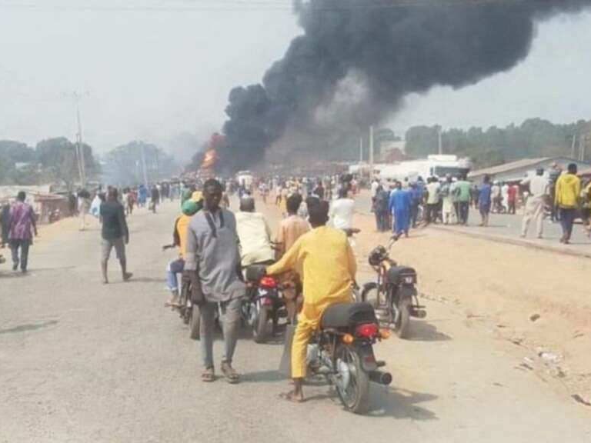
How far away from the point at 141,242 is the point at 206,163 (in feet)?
100

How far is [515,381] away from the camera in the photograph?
8138 millimetres

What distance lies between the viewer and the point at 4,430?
19.7 feet

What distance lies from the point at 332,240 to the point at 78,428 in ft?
7.56

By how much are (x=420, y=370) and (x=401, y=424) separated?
2063mm

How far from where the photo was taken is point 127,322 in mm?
10524

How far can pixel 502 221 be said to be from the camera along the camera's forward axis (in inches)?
1127

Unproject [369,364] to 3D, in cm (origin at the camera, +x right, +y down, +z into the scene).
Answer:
(55, 106, 631)

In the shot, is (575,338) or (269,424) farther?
(575,338)

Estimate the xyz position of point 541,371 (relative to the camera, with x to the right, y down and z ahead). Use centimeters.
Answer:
(259, 158, 890)

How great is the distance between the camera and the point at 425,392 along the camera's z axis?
7.41 meters

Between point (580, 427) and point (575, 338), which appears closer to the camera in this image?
point (580, 427)

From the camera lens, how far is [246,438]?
5.84m

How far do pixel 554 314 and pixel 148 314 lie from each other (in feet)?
17.8

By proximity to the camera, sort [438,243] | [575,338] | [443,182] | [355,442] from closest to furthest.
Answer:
[355,442] → [575,338] → [438,243] → [443,182]

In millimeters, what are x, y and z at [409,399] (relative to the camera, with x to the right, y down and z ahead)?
(957, 1493, 7111)

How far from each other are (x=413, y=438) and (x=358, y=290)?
4031 mm

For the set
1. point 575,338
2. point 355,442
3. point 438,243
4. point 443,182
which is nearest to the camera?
point 355,442

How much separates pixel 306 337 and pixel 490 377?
2.44m

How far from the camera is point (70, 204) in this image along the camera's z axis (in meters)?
44.9

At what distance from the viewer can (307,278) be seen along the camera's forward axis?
6.61m

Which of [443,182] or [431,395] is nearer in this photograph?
[431,395]

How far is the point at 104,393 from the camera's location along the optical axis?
23.0 feet
